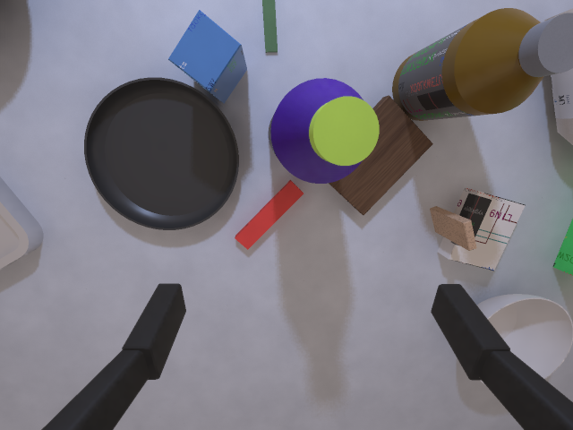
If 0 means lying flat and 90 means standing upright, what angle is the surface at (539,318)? 56 degrees
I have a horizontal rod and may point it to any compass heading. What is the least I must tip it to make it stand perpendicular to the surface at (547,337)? 28 degrees
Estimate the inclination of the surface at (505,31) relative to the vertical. 35 degrees
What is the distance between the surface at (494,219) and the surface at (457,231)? 63 mm
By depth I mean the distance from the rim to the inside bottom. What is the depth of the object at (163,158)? 15 mm
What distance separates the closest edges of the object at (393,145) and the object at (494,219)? 71 mm
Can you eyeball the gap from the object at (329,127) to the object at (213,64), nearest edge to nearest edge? 46 mm
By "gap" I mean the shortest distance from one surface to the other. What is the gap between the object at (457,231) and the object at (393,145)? 59 mm
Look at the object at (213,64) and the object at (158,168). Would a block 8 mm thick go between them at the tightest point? No
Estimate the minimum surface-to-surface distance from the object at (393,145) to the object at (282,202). 26 mm
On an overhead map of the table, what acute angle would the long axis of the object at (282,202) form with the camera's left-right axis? 45 degrees
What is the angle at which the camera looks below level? 75 degrees
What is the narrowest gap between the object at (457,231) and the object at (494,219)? 6 mm
